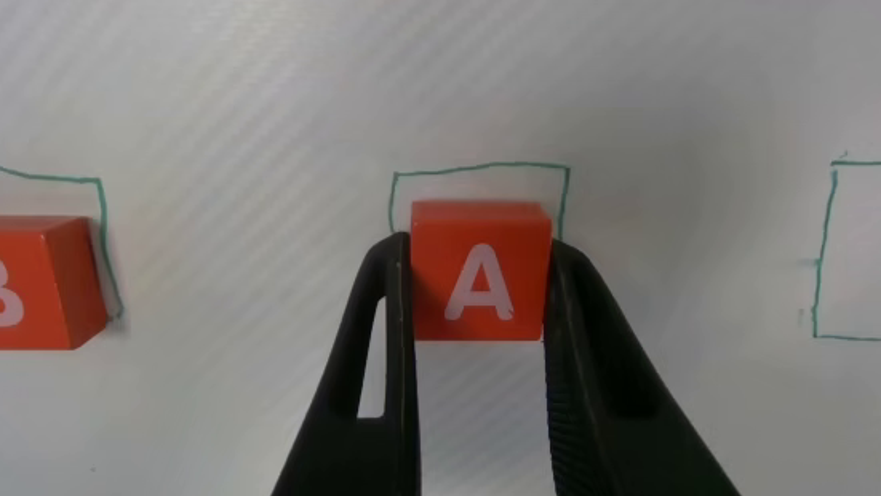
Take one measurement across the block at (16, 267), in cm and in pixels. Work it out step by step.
True size ≈ 3.1 cm
Edge pixels: (16, 216), (16, 348)
Size in the image = 348 − 216 = 132 px
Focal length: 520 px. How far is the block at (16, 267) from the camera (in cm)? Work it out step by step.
Distance from the camera = focal length × true size ÷ size in the image = 520 × 3.1 ÷ 132 = 12.2 cm
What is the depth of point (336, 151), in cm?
12.1
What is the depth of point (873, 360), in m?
0.141
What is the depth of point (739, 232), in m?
0.129
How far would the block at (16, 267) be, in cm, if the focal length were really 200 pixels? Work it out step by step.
Distance from the camera = focal length × true size ÷ size in the image = 200 × 3.1 ÷ 132 = 4.7 cm
